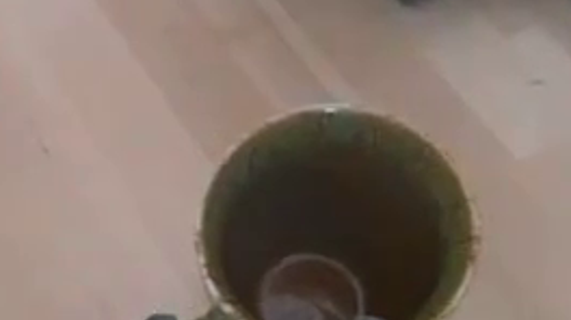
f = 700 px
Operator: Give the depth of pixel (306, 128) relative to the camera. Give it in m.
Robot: Depth: 0.278 m.
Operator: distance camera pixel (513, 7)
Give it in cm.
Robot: It's about 44.8 cm away.
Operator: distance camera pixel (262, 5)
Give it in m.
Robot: Roughly 0.441 m from the viewpoint.
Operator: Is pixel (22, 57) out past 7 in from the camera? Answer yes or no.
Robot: yes
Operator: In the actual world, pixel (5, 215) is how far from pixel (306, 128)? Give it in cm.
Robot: That's roughly 18.8 cm.
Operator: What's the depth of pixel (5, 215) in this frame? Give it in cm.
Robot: Estimated at 36.7 cm.
